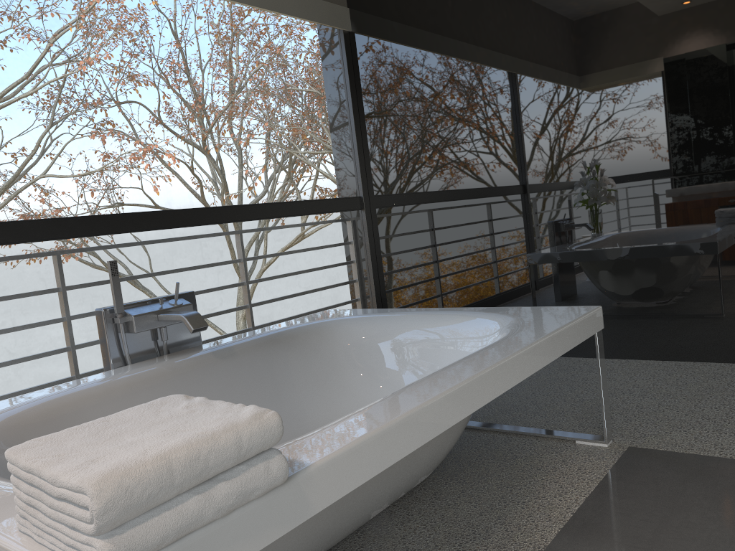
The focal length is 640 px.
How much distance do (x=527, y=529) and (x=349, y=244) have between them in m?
6.61

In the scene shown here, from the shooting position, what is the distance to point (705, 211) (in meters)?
3.11

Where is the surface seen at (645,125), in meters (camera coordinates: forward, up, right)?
(3.23, 0.73, 1.41)

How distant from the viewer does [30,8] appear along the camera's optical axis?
14.1 feet

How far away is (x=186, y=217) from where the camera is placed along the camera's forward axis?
320cm

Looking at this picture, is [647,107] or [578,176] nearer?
[647,107]

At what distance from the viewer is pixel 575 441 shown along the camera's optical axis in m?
2.38

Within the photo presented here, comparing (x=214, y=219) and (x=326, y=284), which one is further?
(x=326, y=284)

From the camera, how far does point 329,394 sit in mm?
2609

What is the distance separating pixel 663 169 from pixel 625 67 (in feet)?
1.83

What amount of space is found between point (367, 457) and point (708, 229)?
8.50 ft

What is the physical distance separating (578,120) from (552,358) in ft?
6.32

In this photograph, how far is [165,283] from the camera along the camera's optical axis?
449cm

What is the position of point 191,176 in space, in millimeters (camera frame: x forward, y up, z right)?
(4899, 716, -1356)

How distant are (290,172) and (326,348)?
50.4ft

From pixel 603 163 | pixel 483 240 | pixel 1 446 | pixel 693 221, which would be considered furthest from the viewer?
pixel 483 240

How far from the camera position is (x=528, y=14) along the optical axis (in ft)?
11.5

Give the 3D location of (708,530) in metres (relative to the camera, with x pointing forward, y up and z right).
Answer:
(1.67, -0.68, 0.89)

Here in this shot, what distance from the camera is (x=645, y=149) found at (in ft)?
10.6

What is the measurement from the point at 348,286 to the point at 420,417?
16.0 feet

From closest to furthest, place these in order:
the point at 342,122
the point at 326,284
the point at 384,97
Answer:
the point at 384,97 < the point at 326,284 < the point at 342,122

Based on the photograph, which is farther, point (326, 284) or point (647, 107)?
point (326, 284)

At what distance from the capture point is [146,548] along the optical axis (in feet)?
2.70
